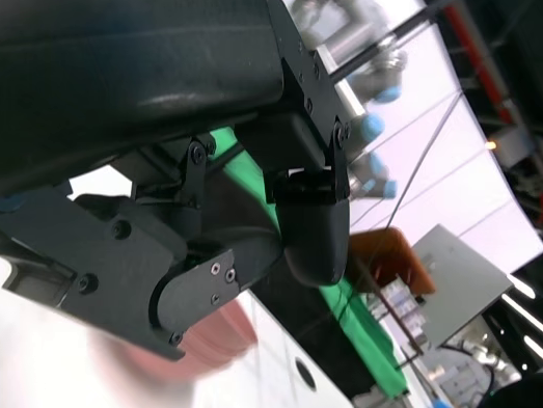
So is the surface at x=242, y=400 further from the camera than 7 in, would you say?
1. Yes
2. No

1. Yes

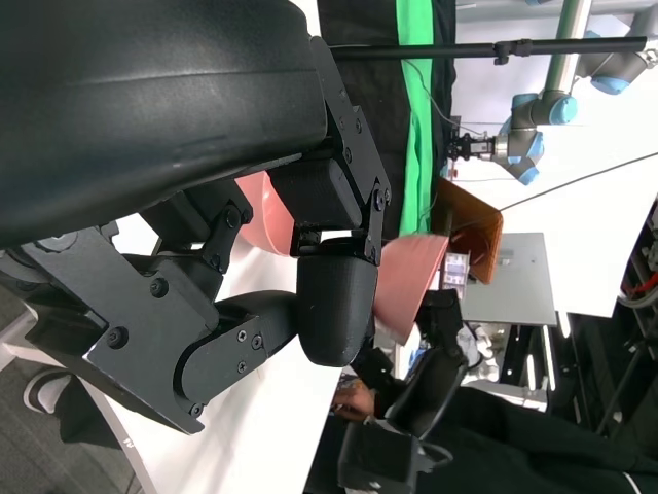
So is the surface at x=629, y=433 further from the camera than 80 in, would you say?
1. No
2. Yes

2. Yes

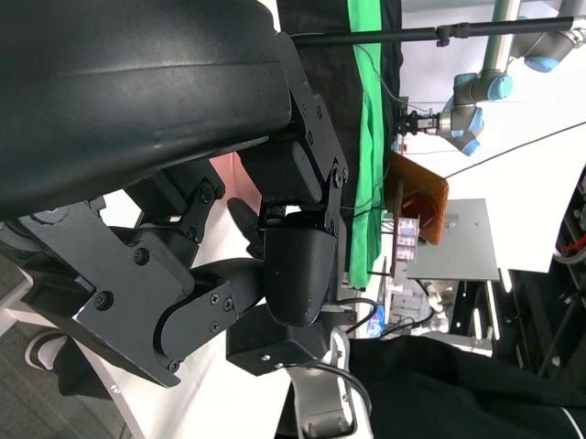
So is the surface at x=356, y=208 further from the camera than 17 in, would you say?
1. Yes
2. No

1. Yes

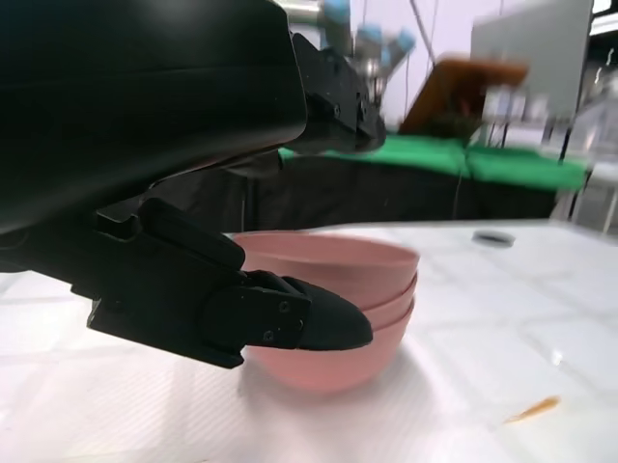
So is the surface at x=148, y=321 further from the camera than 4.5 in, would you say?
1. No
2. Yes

1. No

